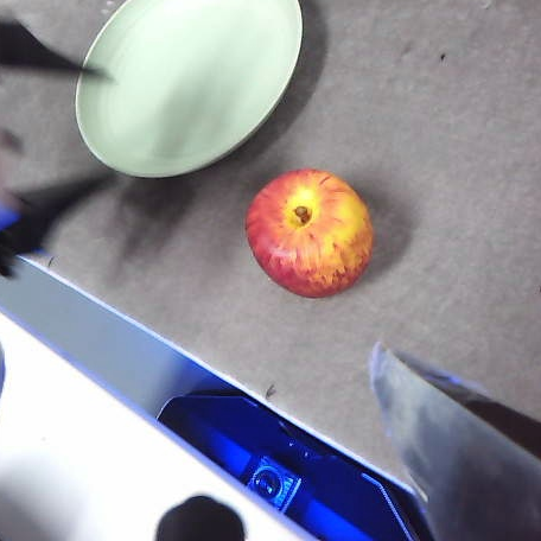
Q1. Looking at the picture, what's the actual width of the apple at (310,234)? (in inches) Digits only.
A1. 3.0

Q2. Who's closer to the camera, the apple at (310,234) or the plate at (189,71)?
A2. apple

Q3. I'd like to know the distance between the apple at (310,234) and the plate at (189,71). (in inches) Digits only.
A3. 8.9

